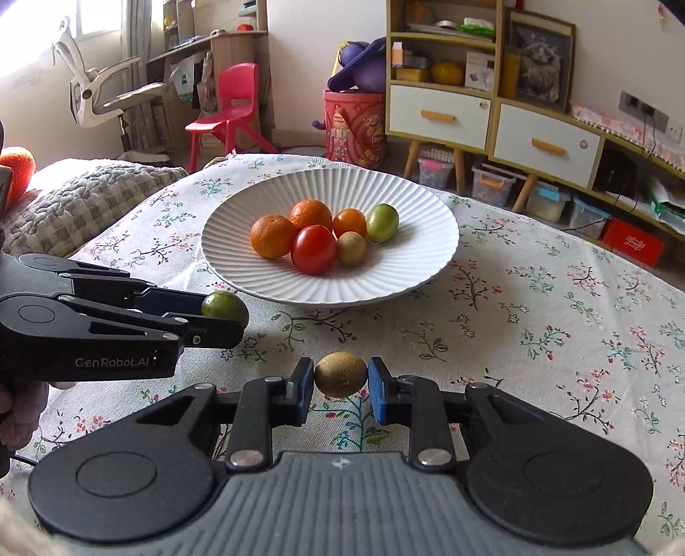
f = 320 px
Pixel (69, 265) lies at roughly 146 millimeters from the camera.
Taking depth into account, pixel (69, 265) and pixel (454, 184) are 1199 millimeters apart.
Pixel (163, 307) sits 180 millimeters from the camera.
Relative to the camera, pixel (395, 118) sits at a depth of 1003 millimeters.
